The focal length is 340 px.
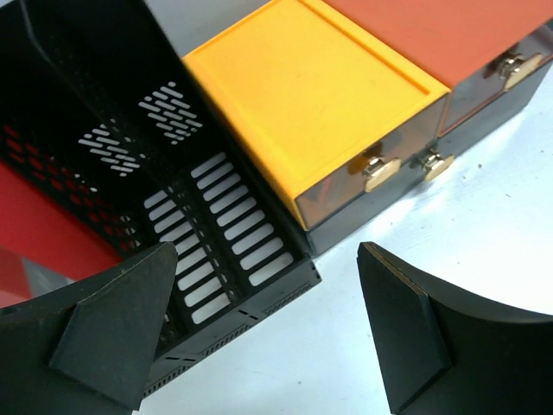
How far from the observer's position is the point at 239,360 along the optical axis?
1.221ft

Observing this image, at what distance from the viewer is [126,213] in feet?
1.532

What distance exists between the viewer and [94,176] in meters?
0.412

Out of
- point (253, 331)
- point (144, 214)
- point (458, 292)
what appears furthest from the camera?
point (144, 214)

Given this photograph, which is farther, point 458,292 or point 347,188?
point 347,188

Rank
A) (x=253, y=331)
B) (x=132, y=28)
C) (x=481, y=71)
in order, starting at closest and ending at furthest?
(x=481, y=71)
(x=132, y=28)
(x=253, y=331)

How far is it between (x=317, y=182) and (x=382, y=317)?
0.161 m

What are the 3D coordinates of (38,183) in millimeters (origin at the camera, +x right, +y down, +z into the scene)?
(-206, -24, 285)

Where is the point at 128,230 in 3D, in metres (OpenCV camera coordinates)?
(-0.191, 0.023, 0.427)

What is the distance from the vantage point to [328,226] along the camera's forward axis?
0.345m

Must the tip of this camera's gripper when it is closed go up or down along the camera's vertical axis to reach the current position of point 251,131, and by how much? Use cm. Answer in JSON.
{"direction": "up", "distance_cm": 8.8}

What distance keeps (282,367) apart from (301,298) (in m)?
0.076

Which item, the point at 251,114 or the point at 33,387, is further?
the point at 251,114

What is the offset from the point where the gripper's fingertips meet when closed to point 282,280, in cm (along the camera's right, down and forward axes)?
(1.0, 4.8, 17.2)

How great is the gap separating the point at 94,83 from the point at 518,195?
464 mm

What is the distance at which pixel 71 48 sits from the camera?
30.6 cm

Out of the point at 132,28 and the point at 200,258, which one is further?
the point at 200,258

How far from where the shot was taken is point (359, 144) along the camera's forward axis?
27.1 centimetres

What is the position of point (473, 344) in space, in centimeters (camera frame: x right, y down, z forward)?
(3.6, 2.4, 6.2)

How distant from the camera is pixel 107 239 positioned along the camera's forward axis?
1.118 ft

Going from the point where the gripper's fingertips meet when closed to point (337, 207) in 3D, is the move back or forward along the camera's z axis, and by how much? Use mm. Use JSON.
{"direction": "forward", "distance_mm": 173}

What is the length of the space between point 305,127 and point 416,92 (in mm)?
96

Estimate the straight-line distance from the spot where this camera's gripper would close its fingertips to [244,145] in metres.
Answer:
0.190

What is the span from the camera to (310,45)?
0.335 metres

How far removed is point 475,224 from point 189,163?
0.378 metres

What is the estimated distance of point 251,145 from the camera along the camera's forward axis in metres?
0.297
